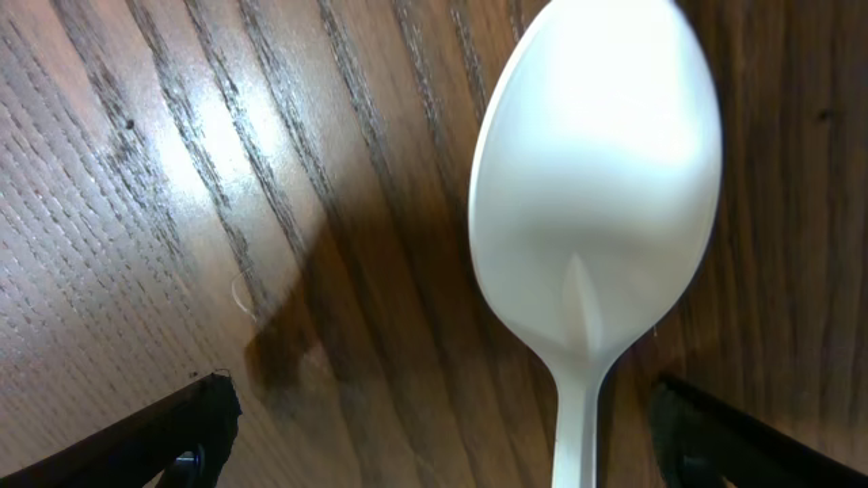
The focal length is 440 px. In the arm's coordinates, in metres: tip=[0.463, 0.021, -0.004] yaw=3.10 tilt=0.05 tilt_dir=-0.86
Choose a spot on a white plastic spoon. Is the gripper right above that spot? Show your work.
White plastic spoon: at (594, 182)
Going straight down, the gripper lands at: (433, 384)
Error right in the image ≈ 0.027 m
Error up in the image ≈ 0.050 m
Image right, in the arm's axes = (cos(yaw), sin(yaw)) = (cos(3.10), sin(3.10)) = (-0.999, 0.042)
Image up, in the arm's axes = (-sin(yaw), cos(yaw)) = (-0.042, -0.999)
Move = error right × image right + error up × image up = 0.027 × (-0.999, 0.042) + 0.050 × (-0.042, -0.999) = (-0.029, -0.049) m
Target = tip + move = (0.463, 0.021) + (-0.029, -0.049) = (0.434, -0.028) m
Length of the move = √((-0.029)² + (-0.049)²) = 0.057 m
Lined up (within 0.02 m)? 0.057 ≥ 0.02, so no
